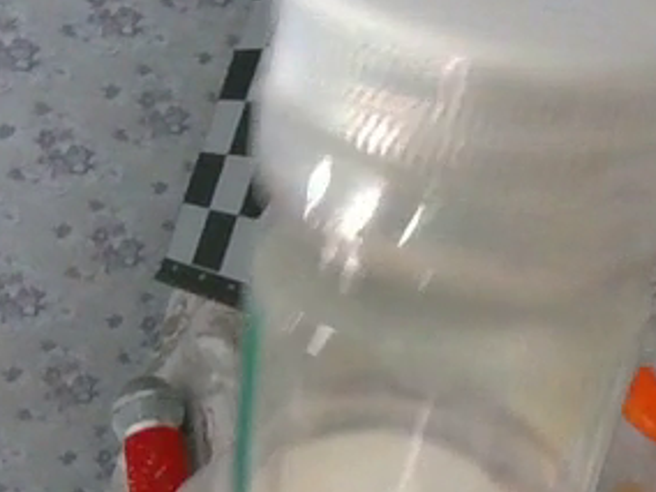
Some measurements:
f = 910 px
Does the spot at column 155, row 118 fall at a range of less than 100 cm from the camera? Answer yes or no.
Yes.
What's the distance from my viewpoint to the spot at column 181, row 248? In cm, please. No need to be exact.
Approximately 65 cm.
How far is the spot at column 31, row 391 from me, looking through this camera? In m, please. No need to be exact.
That's 0.73 m.
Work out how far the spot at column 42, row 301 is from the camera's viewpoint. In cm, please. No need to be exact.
Somewhere near 73 cm.
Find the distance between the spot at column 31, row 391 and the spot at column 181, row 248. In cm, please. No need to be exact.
approx 19 cm
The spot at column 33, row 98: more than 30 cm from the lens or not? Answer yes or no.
Yes.
